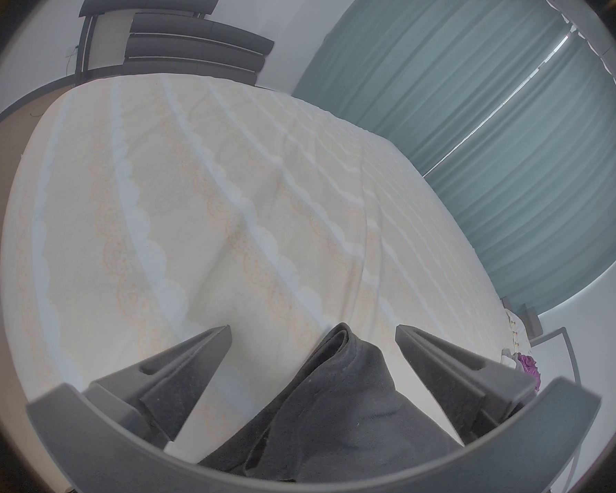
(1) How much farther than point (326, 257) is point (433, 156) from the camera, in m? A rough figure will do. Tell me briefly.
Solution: Estimated 0.92 meters.
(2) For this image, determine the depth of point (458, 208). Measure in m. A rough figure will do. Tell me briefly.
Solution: Maybe 1.09 meters.
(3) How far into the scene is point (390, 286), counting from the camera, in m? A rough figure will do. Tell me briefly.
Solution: 0.20 meters.
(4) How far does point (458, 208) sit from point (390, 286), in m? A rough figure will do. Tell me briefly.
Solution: Roughly 1.41 meters in a straight line.
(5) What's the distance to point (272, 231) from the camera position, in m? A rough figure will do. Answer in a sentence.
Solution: The depth is 0.15 meters.
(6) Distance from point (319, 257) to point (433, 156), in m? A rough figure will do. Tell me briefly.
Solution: Around 1.49 meters, point to point.
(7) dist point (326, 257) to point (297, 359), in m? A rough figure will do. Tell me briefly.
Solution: Approximately 0.09 meters.
